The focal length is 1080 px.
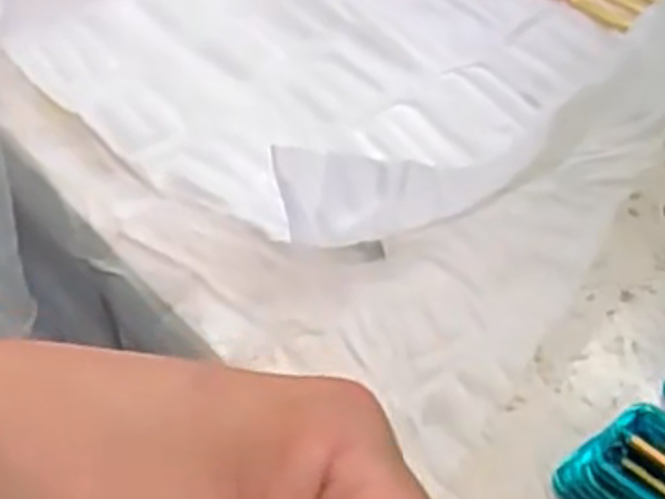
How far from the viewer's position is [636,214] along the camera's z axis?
421mm

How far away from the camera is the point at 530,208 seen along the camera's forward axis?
0.394 meters

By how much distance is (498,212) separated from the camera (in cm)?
39.9

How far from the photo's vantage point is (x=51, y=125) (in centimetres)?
46.9

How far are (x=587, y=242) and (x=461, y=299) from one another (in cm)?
4.9

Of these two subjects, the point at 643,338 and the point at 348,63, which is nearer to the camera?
the point at 643,338

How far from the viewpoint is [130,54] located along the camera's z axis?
0.490 m

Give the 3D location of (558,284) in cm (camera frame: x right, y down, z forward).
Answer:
(7.7, 1.2, 37.0)

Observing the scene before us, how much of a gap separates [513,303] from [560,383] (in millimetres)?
32

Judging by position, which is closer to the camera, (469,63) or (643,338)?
(643,338)

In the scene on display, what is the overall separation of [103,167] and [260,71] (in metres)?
0.083

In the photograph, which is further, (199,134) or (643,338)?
(199,134)

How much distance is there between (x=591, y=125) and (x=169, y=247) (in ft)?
0.549

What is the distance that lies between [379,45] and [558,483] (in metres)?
0.224

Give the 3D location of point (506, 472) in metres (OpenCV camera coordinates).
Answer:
(0.055, 0.070, 0.347)

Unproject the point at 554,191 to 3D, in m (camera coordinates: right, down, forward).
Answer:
(0.081, -0.021, 0.393)

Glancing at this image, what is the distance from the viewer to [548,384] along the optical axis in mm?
370

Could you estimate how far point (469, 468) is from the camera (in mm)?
347

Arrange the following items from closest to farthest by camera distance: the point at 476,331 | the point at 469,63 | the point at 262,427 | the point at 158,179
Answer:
the point at 262,427 < the point at 476,331 < the point at 158,179 < the point at 469,63

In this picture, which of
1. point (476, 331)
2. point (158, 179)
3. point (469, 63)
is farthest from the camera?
point (469, 63)

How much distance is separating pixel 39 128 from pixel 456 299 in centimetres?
20.7

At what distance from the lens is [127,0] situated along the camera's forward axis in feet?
1.711
